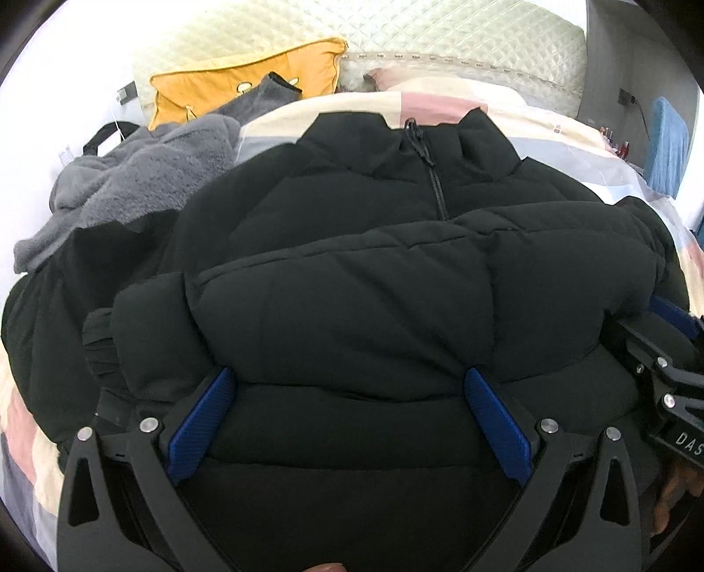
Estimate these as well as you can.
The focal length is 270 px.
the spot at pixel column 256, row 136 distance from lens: 36.4 centimeters
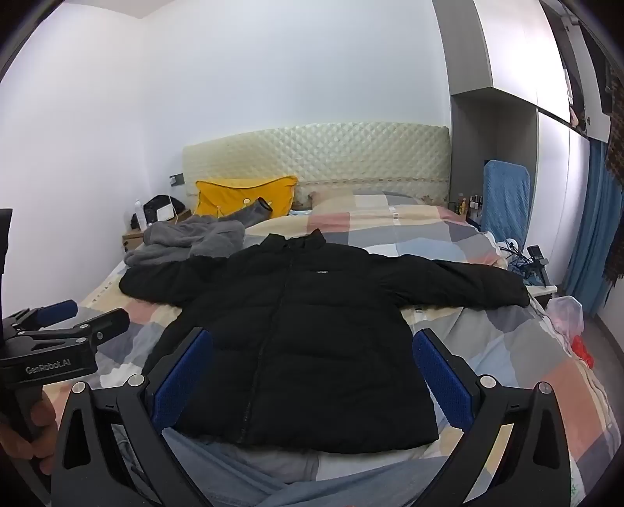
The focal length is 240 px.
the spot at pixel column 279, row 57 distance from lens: 109.9 centimeters
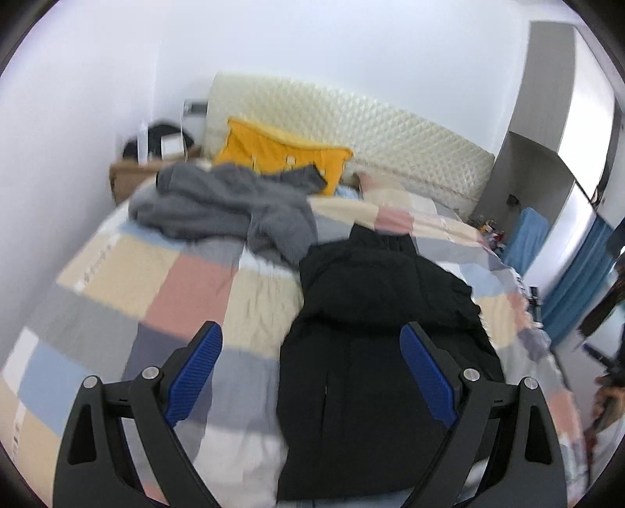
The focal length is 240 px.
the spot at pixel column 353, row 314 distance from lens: 44.7 centimeters
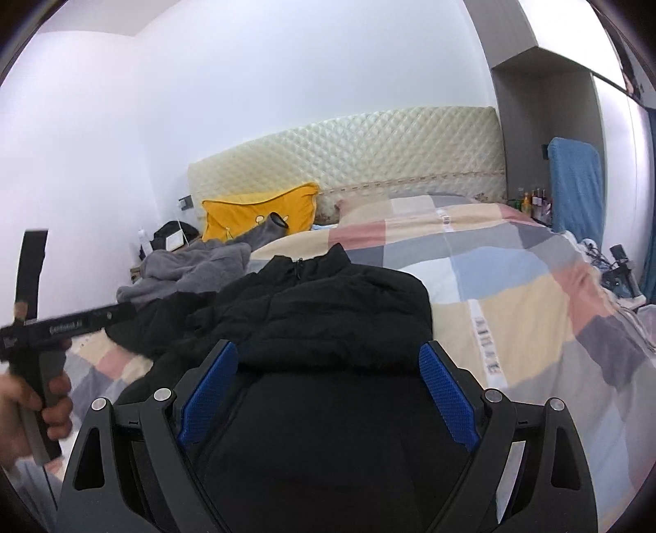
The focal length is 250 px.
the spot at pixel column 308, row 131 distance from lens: 107.9 centimeters
